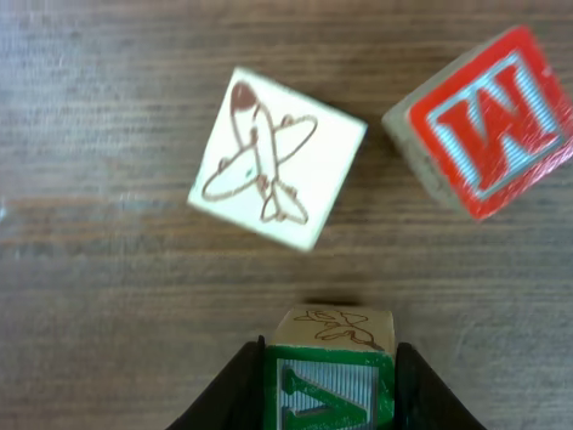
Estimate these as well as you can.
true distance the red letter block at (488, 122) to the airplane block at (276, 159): 0.04 metres
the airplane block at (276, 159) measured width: 0.03 metres
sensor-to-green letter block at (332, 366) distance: 0.09 metres
